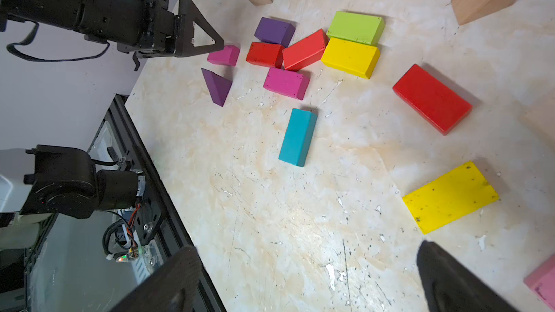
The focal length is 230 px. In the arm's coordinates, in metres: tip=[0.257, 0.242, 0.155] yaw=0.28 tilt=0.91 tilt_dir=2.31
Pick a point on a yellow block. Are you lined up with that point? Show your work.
Yellow block: at (461, 191)
Going straight down, the gripper lands at: (384, 229)
Error right in the image: about 0.066 m
Error up in the image: about 0.030 m
Image right, in the arm's axes = (cos(yaw), sin(yaw)) = (cos(0.28), sin(0.28)) = (0.961, 0.276)
Image up, in the arm's axes = (-sin(yaw), cos(yaw)) = (-0.276, 0.961)
Move = error right * image right + error up * image up = 0.066 * (0.961, 0.276) + 0.030 * (-0.276, 0.961) = (0.055, 0.047) m
Target = tip + move = (0.257, 0.242) + (0.055, 0.047) = (0.312, 0.289) m
Length of the move = sqrt(0.055^2 + 0.047^2) = 0.072 m
Lined up (within 0.02 m)? 0.072 >= 0.02, so no
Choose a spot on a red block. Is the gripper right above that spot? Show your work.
Red block: at (438, 104)
Going straight down, the gripper lands at: (384, 229)
Error right in the image: about 0.061 m
Error up in the image: about 0.099 m
Image right, in the arm's axes = (cos(yaw), sin(yaw)) = (cos(0.28), sin(0.28)) = (0.961, 0.276)
Image up, in the arm's axes = (-sin(yaw), cos(yaw)) = (-0.276, 0.961)
Move = error right * image right + error up * image up = 0.061 * (0.961, 0.276) + 0.099 * (-0.276, 0.961) = (0.031, 0.112) m
Target = tip + move = (0.257, 0.242) + (0.031, 0.112) = (0.288, 0.354) m
Length of the move = sqrt(0.031^2 + 0.112^2) = 0.116 m
Lined up (within 0.02 m)? 0.116 >= 0.02, so no
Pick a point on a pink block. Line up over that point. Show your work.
Pink block: at (286, 82)
Going straight down, the gripper lands at: (384, 229)
Error right in the image: about -0.102 m
Error up in the image: about 0.160 m
Image right, in the arm's axes = (cos(yaw), sin(yaw)) = (cos(0.28), sin(0.28)) = (0.961, 0.276)
Image up, in the arm's axes = (-sin(yaw), cos(yaw)) = (-0.276, 0.961)
Move = error right * image right + error up * image up = -0.102 * (0.961, 0.276) + 0.160 * (-0.276, 0.961) = (-0.142, 0.126) m
Target = tip + move = (0.257, 0.242) + (-0.142, 0.126) = (0.115, 0.368) m
Length of the move = sqrt((-0.142)^2 + 0.126^2) = 0.190 m
Lined up before moving (within 0.02 m)? 0.190 >= 0.02, so no
